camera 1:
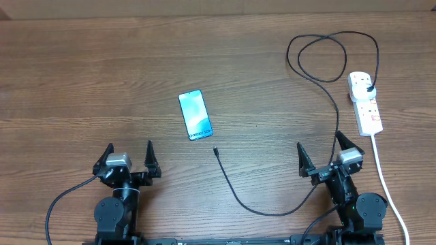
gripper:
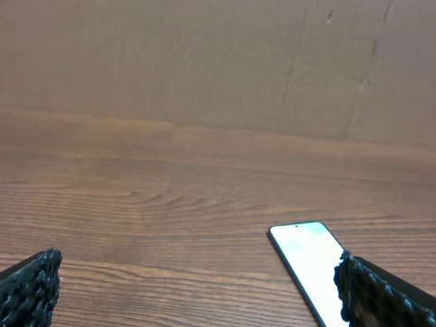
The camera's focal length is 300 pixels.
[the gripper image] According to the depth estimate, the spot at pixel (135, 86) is 57 cm from the camera.
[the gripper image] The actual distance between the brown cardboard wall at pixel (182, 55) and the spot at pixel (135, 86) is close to 11 cm.
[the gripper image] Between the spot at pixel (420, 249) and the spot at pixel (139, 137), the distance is 45 cm.
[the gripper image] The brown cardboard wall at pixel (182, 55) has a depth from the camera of 55 cm.
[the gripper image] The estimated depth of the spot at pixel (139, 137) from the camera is 54 cm.
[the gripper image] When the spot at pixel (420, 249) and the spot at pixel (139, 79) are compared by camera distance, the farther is the spot at pixel (139, 79).
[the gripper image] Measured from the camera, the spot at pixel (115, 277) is 28 cm away.
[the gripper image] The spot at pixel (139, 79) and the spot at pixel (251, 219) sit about 36 cm from each other.
